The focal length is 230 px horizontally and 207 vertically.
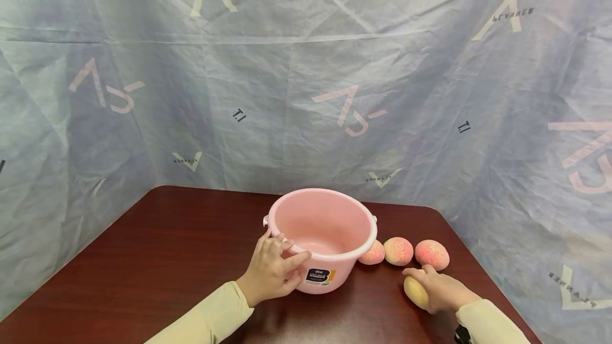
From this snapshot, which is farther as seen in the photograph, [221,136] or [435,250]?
[221,136]

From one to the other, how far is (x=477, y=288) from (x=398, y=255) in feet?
0.691

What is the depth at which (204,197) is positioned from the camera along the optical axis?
781 mm

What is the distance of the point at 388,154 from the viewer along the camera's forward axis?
2.240 feet

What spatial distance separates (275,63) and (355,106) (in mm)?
219

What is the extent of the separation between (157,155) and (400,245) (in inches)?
30.04

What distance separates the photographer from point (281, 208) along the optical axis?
0.537m

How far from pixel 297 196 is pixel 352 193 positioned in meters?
0.302

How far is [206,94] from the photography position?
0.574 metres

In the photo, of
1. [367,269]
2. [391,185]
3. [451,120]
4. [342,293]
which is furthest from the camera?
[391,185]

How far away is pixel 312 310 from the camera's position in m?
0.461

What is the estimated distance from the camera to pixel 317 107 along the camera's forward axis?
57.0cm

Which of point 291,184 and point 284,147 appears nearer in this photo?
point 284,147

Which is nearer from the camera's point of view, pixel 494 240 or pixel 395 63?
pixel 395 63

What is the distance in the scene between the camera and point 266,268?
1.159 feet

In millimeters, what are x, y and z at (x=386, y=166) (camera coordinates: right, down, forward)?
(254, -18, 710)

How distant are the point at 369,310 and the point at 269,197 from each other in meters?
0.488

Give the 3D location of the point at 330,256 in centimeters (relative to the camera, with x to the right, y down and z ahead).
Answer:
(4.1, 15.7, 37.5)

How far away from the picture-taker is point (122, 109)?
592mm

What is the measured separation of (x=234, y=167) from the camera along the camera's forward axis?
71.3 cm

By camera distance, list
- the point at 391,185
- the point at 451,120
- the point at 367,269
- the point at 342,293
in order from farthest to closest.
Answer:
1. the point at 391,185
2. the point at 451,120
3. the point at 367,269
4. the point at 342,293

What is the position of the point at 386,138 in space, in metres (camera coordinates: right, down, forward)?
(0.229, -0.105, 0.638)

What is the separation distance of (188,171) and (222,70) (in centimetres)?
39.5
